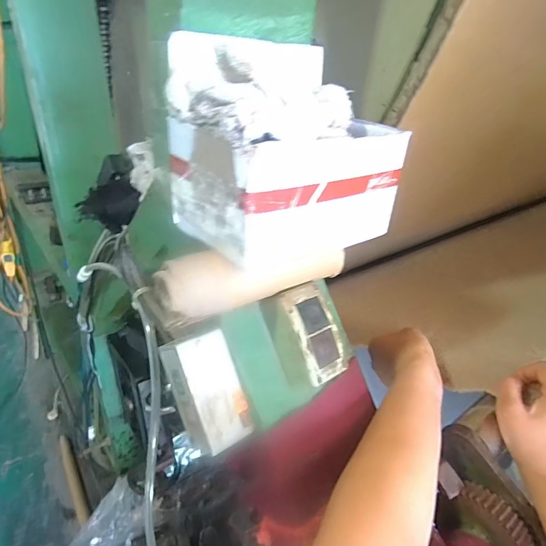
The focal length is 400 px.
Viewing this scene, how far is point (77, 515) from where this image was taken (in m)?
1.486

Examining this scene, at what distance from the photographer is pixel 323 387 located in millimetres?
345

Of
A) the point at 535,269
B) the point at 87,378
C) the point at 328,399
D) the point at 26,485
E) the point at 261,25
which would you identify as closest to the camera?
the point at 261,25

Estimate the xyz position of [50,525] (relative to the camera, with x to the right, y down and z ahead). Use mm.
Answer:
(-811, 917, 1440)

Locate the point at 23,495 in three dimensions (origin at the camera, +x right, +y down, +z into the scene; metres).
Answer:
(-0.950, 0.850, 1.510)

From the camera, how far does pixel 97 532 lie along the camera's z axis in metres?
0.897

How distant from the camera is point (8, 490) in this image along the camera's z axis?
152.3cm

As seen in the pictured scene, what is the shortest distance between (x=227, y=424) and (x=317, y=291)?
127mm

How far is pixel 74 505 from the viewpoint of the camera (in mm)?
1511

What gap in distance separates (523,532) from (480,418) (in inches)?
4.86

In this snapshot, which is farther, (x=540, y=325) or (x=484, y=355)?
(x=540, y=325)

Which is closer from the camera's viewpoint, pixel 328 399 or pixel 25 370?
pixel 328 399

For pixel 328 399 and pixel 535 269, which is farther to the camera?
pixel 535 269

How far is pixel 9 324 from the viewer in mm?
2329

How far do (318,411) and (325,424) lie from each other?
13mm

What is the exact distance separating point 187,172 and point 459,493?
1.152 ft

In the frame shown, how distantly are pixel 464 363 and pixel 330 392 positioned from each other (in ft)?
0.765

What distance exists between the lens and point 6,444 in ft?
5.750

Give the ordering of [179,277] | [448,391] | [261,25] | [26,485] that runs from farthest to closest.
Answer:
[26,485]
[448,391]
[261,25]
[179,277]

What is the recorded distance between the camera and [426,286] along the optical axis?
755 mm

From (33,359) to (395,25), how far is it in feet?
7.473

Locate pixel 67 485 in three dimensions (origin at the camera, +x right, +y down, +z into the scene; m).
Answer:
(-0.804, 0.832, 1.552)

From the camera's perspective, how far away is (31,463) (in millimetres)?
1599
